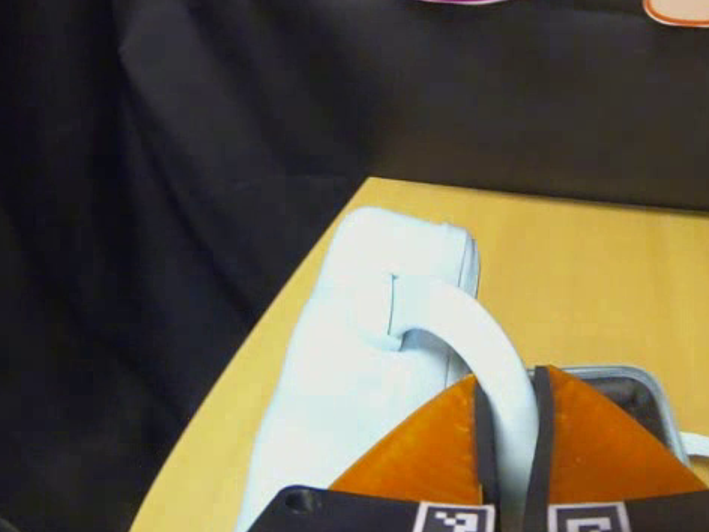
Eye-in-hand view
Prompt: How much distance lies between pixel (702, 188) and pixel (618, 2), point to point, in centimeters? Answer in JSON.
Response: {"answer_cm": 34}

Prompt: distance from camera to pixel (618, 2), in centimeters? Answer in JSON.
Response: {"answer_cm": 40}

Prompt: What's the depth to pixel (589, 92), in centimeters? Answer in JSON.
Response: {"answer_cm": 51}

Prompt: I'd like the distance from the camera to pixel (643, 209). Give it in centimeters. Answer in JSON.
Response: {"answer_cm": 60}

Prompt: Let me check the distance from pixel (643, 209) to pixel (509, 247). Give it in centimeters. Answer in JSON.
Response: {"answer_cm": 22}

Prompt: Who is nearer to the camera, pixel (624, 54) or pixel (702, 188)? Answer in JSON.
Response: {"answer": "pixel (624, 54)"}

